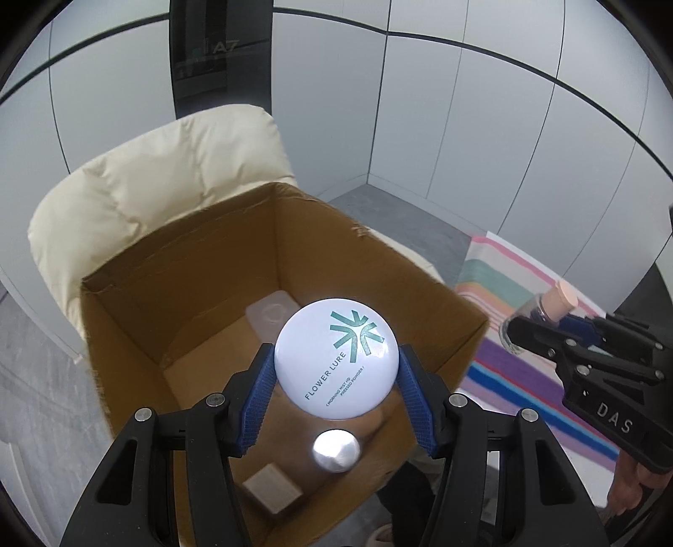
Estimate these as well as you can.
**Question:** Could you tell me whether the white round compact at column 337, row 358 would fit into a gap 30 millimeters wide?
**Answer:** No.

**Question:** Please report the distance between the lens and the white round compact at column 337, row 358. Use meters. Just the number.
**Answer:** 0.107

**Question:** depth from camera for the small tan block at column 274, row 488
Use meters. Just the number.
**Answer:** 0.210

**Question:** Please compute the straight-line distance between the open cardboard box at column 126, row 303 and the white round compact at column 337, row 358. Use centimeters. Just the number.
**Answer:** 27.8

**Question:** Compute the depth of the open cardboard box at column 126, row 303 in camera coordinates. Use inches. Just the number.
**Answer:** 9.2

